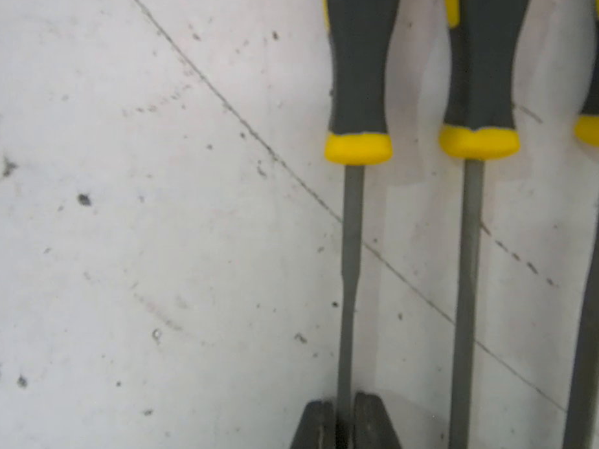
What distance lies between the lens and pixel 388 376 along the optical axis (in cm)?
10.1

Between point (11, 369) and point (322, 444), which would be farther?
point (11, 369)

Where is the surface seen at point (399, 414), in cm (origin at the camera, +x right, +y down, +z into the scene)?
(2.3, 4.0, 10.2)

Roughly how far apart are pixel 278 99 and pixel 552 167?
61 mm

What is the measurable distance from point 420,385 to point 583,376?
0.036 metres

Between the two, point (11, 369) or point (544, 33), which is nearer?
point (544, 33)

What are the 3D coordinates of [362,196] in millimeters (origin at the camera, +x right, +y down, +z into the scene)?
(14, -6, 93)

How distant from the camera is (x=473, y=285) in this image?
0.093 m

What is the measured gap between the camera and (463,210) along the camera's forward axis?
8.9 centimetres

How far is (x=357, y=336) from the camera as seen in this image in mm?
99

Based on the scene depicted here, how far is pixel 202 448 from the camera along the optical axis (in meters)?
0.107

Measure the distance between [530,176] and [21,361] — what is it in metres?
0.119

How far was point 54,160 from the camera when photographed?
0.319 feet

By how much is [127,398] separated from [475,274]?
0.268ft

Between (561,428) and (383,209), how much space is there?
0.063 m

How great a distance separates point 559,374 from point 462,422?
24 millimetres

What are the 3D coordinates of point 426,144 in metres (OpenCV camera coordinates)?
(0.028, -0.016, 0.090)

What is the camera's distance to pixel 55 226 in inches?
3.94

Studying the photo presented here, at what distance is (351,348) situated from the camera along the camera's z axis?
100 millimetres

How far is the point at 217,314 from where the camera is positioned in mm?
101
